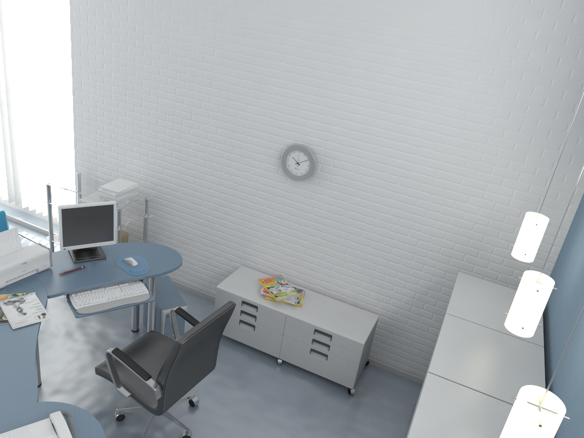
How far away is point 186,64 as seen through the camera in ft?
13.1

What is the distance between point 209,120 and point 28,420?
253 cm

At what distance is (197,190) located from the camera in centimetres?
435

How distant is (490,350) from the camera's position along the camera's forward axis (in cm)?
259

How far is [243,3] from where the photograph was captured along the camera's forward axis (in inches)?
143

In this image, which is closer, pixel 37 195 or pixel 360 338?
pixel 360 338

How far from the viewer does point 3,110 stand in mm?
5095

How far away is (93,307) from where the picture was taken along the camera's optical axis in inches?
124

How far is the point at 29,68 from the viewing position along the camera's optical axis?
4771 mm

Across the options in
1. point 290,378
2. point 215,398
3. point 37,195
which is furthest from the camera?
point 37,195

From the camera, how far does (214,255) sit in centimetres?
450

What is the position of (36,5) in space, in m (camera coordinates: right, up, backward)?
(-2.29, 1.91, -4.53)

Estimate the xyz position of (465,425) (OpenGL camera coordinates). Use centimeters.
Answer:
(72, -85, -209)

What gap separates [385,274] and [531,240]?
130cm

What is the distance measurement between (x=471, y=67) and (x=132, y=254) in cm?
265

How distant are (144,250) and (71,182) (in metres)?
1.27

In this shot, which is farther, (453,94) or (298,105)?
(298,105)

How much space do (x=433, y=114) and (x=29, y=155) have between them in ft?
13.3

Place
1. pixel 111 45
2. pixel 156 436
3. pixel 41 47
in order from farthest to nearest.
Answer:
pixel 41 47 → pixel 111 45 → pixel 156 436

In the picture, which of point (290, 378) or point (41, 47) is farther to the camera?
point (41, 47)

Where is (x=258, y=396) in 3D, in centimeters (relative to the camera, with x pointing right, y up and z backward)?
(-24, -128, -364)

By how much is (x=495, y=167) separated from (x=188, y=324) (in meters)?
2.70

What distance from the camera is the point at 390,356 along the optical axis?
4082mm
